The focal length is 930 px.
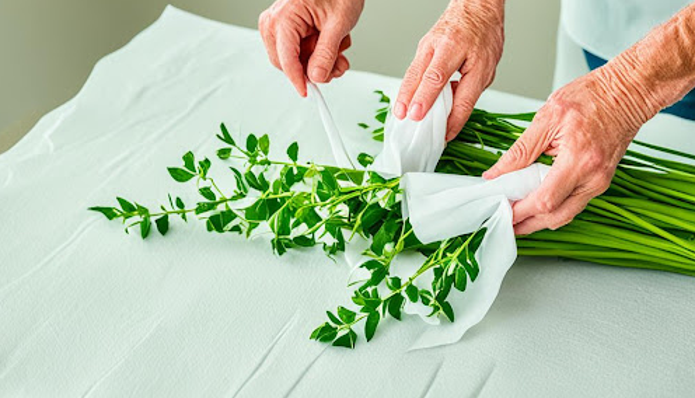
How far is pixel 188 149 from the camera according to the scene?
1363 mm

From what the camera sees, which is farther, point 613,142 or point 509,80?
point 509,80

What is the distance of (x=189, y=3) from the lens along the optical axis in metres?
2.84

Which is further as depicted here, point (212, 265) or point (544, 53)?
point (544, 53)

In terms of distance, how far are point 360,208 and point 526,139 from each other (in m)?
0.22

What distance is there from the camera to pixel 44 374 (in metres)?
0.99

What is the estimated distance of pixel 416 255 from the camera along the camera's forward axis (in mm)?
1125

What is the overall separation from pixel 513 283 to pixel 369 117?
1.39 feet

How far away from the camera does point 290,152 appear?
1109 mm

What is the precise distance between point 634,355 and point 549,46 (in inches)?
74.3

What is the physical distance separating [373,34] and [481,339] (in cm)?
193

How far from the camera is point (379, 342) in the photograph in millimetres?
1022

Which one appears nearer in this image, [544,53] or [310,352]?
[310,352]

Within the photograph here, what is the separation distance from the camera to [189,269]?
3.70 feet

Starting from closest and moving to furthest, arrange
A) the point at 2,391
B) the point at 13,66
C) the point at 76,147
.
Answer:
the point at 2,391 < the point at 76,147 < the point at 13,66

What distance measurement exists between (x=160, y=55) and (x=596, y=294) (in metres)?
0.86

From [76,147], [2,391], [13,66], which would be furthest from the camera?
[13,66]

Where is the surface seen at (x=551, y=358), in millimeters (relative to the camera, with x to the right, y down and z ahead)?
(219, 171, 993)

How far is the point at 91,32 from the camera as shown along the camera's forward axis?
2.67m

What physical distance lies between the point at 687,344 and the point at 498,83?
1.95 m

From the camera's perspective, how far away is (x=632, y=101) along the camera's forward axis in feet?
3.40

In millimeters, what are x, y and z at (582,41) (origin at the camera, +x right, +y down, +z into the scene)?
(428, -287, 1697)

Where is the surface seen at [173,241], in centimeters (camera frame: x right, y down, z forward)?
(-22, 5, 118)
